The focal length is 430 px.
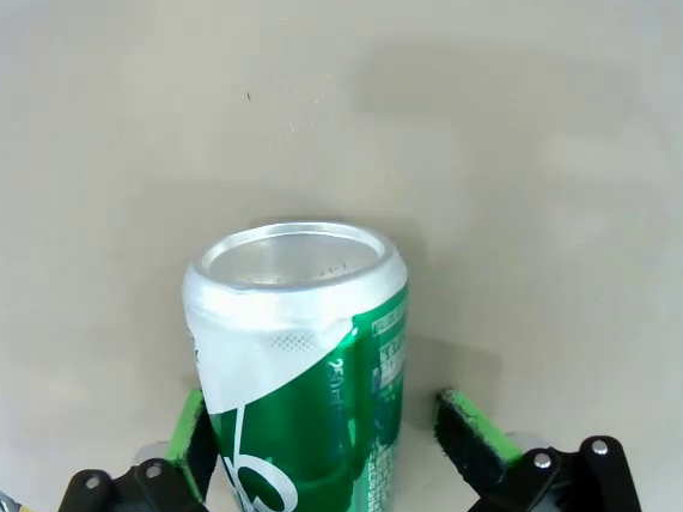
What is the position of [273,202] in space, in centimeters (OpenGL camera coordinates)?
(-1.9, 1.5, -11.8)

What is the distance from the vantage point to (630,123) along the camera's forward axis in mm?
97

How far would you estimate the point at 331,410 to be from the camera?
87 millimetres

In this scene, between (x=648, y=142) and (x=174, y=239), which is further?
(x=174, y=239)

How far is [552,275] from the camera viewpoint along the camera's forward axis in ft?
0.379

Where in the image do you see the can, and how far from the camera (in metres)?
(302, 361), 0.083 metres

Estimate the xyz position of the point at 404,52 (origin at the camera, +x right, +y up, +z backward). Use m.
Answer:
(0.016, 0.052, -0.100)

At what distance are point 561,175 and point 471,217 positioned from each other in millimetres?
28

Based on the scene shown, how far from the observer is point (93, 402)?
159mm

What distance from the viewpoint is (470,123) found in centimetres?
10.4

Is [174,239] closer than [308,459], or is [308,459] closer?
[308,459]

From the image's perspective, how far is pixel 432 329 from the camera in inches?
4.97

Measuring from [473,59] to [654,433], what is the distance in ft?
0.515

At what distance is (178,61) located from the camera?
107 mm

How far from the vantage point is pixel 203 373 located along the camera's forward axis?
3.71 inches

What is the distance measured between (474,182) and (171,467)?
0.349ft

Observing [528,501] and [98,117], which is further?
[98,117]

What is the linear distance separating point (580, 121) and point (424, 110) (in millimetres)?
43
